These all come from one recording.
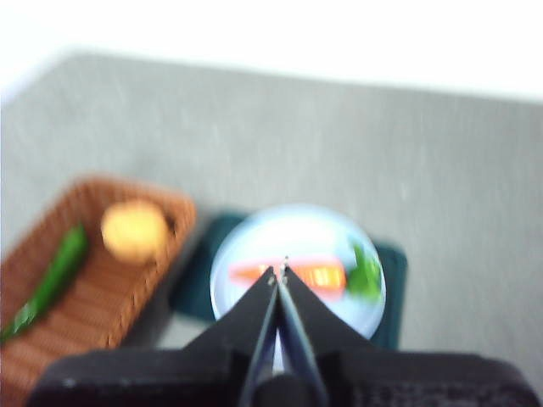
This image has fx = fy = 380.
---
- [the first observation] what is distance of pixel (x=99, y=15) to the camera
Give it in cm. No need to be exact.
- 85 centimeters.
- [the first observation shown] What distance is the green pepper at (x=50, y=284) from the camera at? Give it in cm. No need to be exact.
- 45 centimeters.
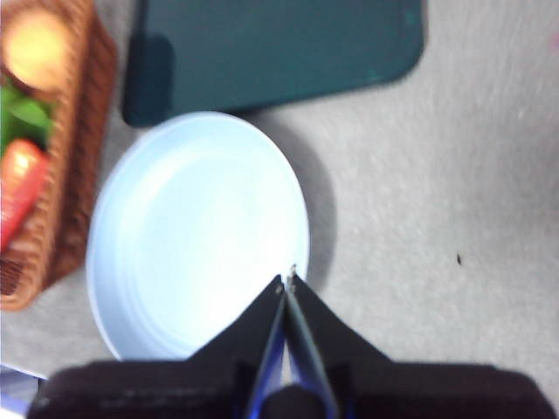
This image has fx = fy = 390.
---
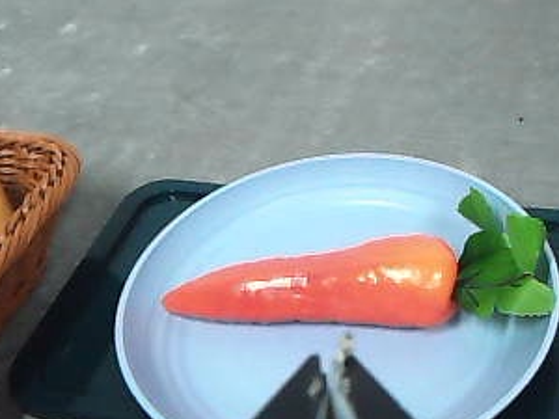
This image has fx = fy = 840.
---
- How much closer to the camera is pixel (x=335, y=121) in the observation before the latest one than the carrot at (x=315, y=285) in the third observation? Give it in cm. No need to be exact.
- 10 centimeters.
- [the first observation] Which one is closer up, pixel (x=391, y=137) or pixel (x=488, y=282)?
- Pixel (x=488, y=282).
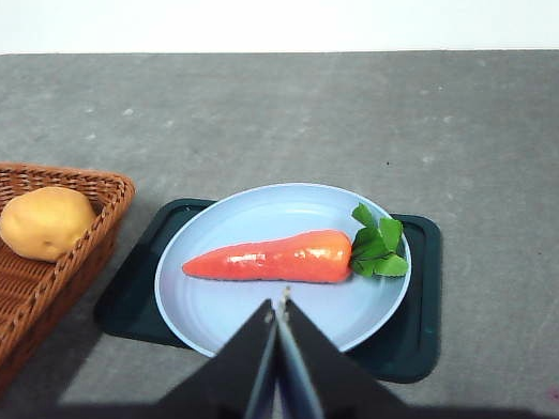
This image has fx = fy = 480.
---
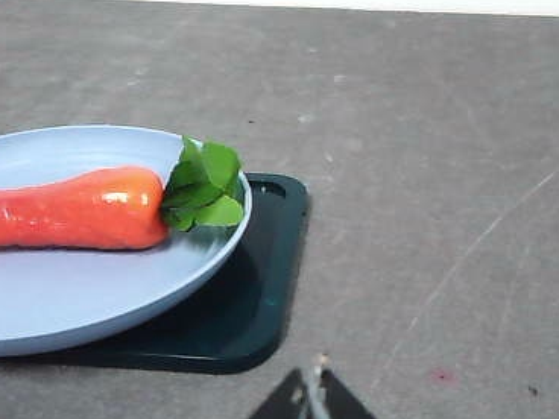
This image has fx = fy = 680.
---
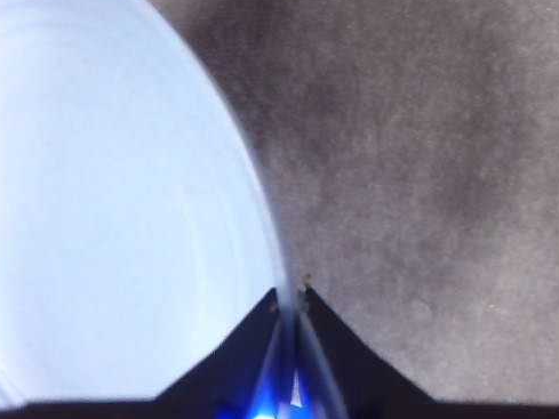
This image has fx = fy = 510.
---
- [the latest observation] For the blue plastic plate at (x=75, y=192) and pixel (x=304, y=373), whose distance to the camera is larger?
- The blue plastic plate at (x=75, y=192).
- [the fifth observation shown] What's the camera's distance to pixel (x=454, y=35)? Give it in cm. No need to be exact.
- 67 centimeters.
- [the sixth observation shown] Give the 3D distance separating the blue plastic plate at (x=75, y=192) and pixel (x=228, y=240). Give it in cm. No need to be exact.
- 6 centimeters.
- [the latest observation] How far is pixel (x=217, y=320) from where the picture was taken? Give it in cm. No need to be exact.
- 16 centimeters.
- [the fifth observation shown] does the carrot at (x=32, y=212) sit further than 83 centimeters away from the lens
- No.
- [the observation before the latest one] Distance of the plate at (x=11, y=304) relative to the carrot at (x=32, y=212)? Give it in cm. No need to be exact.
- 5 centimeters.
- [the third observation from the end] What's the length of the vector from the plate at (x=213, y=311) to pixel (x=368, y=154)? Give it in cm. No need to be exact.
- 26 centimeters.
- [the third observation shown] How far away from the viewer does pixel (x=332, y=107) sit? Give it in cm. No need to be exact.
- 55 centimeters.
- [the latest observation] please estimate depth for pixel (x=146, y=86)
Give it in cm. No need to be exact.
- 15 centimeters.
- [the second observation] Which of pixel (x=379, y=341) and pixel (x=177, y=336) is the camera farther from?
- Pixel (x=177, y=336).
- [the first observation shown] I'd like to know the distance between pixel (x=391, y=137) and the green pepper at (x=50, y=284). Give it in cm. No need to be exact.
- 53 centimeters.
